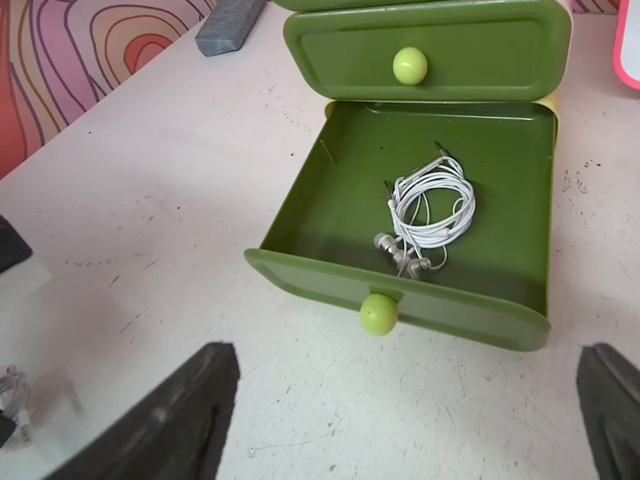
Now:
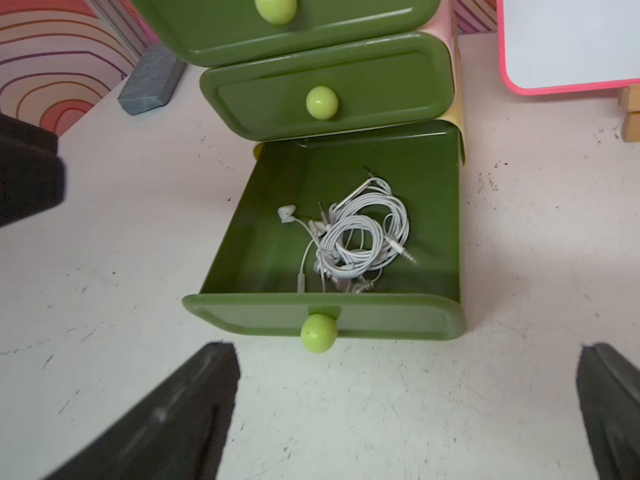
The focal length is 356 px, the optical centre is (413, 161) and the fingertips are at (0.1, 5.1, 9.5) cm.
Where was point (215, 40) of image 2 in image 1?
out of view
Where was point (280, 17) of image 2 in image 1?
out of view
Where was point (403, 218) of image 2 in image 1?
[472, 204]
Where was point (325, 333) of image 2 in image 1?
[386, 316]
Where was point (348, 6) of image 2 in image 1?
out of view
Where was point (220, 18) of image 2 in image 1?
out of view
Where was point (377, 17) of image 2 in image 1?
out of view
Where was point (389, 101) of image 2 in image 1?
[485, 74]
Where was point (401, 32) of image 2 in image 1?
out of view
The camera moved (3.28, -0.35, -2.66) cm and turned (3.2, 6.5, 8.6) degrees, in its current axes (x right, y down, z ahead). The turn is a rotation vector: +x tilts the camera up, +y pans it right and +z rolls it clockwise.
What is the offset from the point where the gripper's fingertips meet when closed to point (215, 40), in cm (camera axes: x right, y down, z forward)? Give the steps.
Match in image 1: out of view, so can't triangulate
Depth by eye ≈ 25.9 cm
Right of the camera ≈ -14.4 cm
Down from the camera ≈ -8.2 cm
From the fingertips = (right, down, depth) - fingertips = (-14.4, -8.2, 25.9) - (0.1, 5.1, 9.5) = (-14.5, -13.3, 16.4) cm
Between the fingers? no
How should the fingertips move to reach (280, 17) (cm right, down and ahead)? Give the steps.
Match in image 1: out of view, so can't triangulate
Depth by eye ≈ 22.7 cm
Right of the camera ≈ -8.5 cm
Down from the camera ≈ -8.6 cm
From the fingertips = (right, down, depth) - fingertips = (-8.5, -8.6, 22.7) - (0.1, 5.1, 9.5) = (-8.6, -13.7, 13.2) cm
Between the fingers? no
